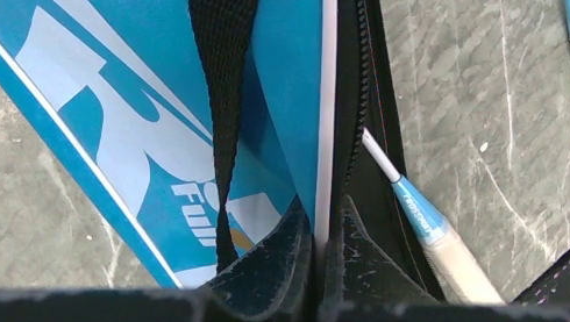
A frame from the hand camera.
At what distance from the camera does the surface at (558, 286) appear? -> 40.7 centimetres
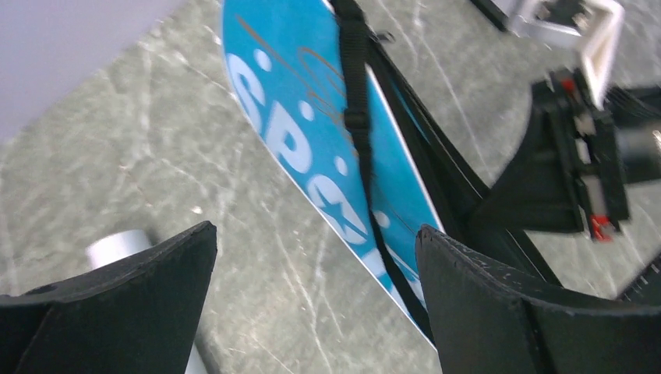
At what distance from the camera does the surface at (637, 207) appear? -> 42.8 centimetres
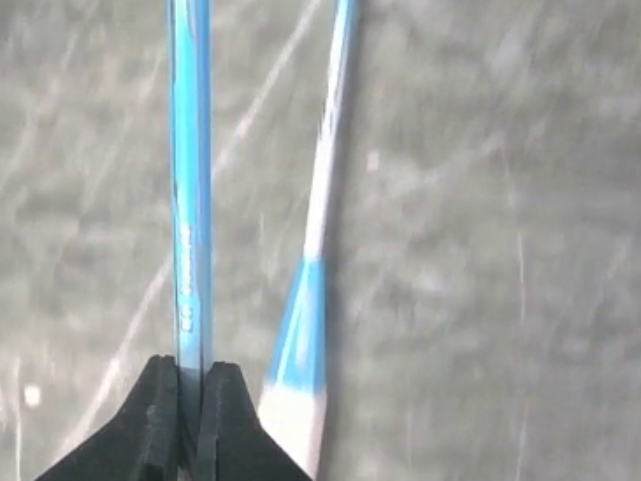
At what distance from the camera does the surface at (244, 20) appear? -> 28.7 centimetres
